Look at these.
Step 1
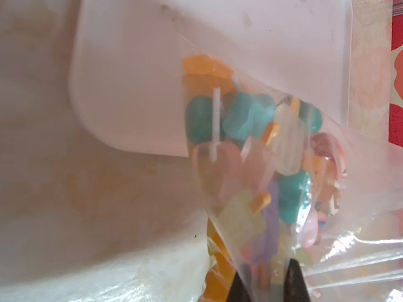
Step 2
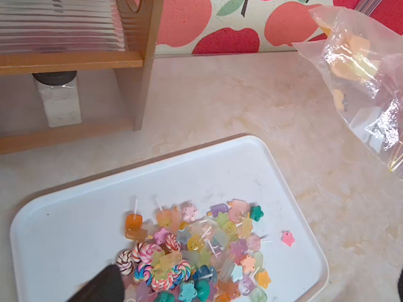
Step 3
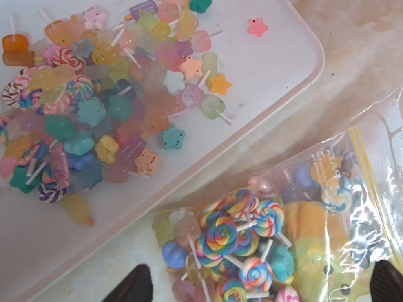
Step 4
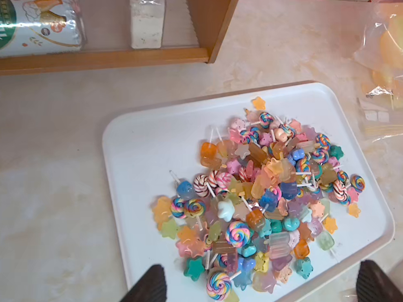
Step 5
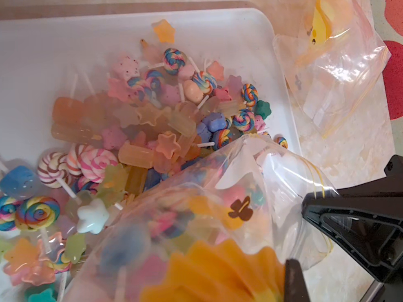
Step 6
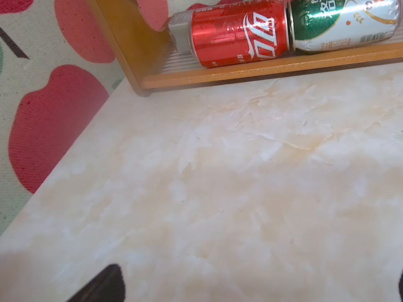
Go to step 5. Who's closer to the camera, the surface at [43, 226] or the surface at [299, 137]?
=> surface at [43, 226]
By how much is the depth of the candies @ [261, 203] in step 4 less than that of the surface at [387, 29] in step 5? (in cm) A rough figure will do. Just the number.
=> 22
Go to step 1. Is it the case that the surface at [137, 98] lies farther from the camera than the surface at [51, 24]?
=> yes
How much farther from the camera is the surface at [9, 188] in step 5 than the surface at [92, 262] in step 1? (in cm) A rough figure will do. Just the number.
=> 6
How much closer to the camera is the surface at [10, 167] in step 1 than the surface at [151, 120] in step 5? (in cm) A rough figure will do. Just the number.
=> 11
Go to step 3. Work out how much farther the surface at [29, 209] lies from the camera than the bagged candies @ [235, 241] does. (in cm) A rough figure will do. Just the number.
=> 7
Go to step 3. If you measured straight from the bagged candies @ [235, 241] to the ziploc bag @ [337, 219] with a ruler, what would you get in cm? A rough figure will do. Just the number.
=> 8
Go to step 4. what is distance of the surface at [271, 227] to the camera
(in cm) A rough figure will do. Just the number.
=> 35
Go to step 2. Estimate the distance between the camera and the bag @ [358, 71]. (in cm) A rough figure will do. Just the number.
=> 31
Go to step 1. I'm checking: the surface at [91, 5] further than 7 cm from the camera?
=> yes
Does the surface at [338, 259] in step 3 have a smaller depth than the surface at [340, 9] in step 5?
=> yes
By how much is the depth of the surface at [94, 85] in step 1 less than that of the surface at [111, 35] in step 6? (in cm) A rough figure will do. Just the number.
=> 16
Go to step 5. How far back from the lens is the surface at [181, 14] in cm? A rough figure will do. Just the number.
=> 29
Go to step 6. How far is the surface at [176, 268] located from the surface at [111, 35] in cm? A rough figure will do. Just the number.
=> 24
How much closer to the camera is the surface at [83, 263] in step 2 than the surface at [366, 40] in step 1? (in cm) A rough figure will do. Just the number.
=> 10
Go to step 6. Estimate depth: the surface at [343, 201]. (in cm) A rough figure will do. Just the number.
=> 19
